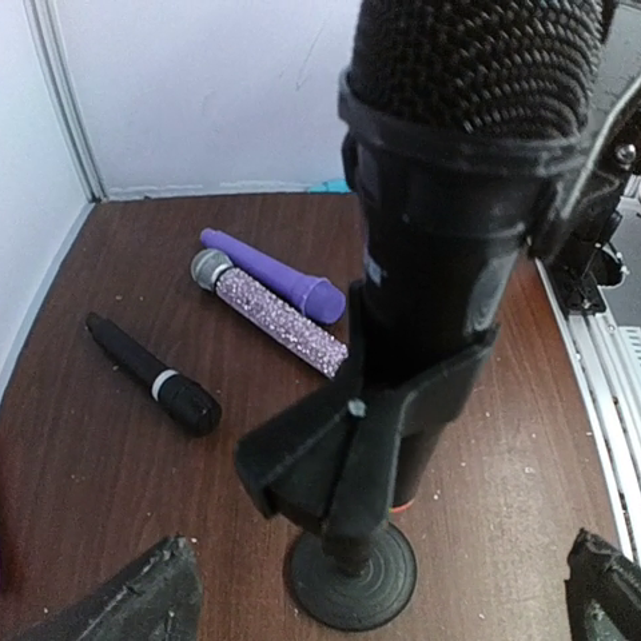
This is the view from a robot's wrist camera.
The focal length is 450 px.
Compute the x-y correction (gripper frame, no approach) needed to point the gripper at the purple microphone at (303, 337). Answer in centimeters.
Shift 8.3 cm to the left and 10.8 cm down.

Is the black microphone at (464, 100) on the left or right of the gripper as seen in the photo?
My answer: right.

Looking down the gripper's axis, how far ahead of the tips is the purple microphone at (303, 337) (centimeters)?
Estimated 35.9 cm.

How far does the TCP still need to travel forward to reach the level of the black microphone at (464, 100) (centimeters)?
1.3 cm forward.

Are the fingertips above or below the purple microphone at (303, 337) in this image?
The fingertips appear below the purple microphone at (303, 337) in the image.

